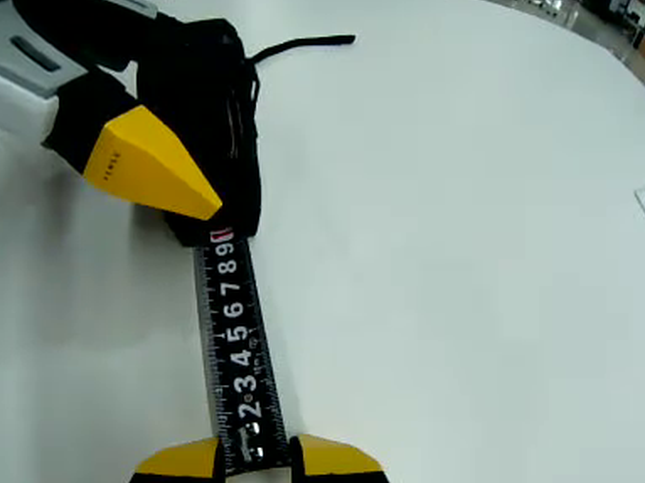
the blade at (234,335) to the point at (295,443) depth separation (m):
0.02
closer to camera (the point at (536,152) vs the tape measure case at (219,76)):
tape measure case at (219,76)
the point at (15,147) camera depth (m):
0.19
lens-to-point at (416,392) distance (m):
0.13
